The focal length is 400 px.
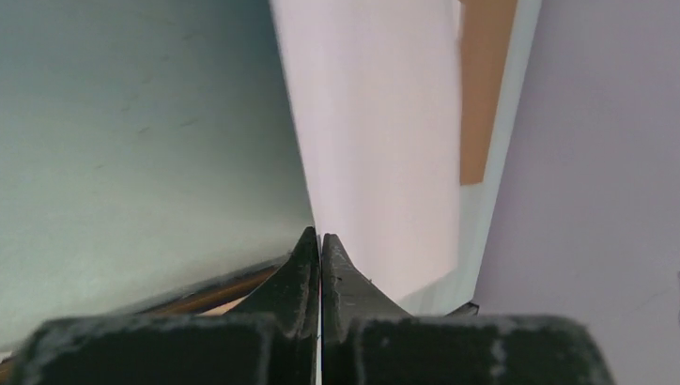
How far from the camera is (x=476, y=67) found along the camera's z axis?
1.878ft

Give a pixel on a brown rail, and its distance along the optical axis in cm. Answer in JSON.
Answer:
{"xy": [209, 294], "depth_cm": 26.8}

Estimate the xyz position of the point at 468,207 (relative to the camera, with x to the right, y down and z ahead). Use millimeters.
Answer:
(218, 25, 695)

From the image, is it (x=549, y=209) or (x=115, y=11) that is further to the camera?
(x=549, y=209)

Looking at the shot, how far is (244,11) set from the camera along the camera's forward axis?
24.4 cm

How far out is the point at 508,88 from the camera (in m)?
0.736

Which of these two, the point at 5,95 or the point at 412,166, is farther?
the point at 412,166

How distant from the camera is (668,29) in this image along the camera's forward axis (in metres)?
0.719

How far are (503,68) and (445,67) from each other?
25.5 cm

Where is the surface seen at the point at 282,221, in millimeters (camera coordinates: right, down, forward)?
(-46, 22, 315)

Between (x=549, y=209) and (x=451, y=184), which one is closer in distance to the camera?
(x=451, y=184)

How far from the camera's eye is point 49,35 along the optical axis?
0.551 feet

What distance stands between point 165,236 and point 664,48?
0.878 m

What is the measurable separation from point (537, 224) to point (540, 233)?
18mm

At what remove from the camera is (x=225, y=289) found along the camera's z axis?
280 mm

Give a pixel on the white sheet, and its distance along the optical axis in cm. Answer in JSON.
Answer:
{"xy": [379, 107], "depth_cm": 34.7}

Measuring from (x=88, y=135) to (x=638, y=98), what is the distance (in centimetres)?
87.7

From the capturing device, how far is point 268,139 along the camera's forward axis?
28.4 centimetres

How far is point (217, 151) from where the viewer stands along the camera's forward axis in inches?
9.90
